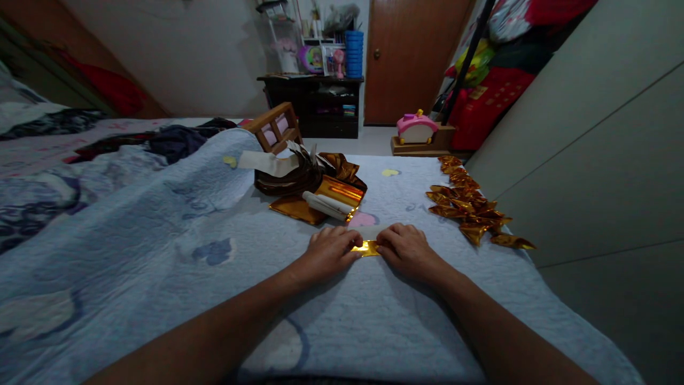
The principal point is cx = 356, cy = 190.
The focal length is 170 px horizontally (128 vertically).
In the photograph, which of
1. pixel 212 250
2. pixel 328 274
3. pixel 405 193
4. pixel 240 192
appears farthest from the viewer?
pixel 240 192

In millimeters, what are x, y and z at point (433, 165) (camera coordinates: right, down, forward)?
(258, -110, 558)

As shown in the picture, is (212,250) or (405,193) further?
(405,193)

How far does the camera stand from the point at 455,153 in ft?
3.69

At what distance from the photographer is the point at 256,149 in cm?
62.8

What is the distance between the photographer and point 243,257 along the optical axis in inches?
11.90

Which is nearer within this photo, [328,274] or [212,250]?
[328,274]

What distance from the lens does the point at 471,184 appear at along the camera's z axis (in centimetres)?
45.3

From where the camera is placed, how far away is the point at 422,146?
44.90 inches

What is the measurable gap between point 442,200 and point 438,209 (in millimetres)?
32

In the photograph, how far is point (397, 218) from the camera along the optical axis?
0.38m

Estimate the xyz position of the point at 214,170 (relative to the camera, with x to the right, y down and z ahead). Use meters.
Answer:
(-0.385, -0.068, 0.450)

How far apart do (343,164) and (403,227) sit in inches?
10.82

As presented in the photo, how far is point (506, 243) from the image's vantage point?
0.33 m

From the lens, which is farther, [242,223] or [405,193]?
[405,193]

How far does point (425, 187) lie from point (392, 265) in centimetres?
28.7

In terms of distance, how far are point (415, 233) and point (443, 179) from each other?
27.8cm

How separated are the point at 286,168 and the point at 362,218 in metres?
0.26

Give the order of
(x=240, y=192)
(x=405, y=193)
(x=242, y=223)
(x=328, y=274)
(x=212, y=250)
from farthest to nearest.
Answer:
(x=240, y=192) → (x=405, y=193) → (x=242, y=223) → (x=212, y=250) → (x=328, y=274)

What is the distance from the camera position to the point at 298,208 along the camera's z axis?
39.9cm

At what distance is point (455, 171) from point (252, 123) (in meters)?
0.77

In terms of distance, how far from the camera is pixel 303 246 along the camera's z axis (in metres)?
0.32

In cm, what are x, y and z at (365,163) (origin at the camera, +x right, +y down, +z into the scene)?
(3.2, -12.2, 56.8)
